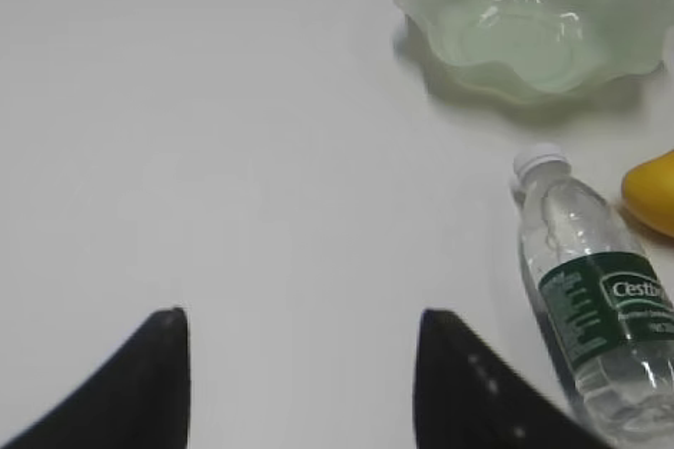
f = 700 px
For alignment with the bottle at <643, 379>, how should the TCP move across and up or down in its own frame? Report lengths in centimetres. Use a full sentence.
To line the gripper up with the bottle at <643, 379> in its own frame, it should move 16 cm to the right and 13 cm down.
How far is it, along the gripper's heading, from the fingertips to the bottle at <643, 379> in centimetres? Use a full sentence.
Depth-wise, along the approach, the bottle at <643, 379> lies in front of the fingers by 18 cm.
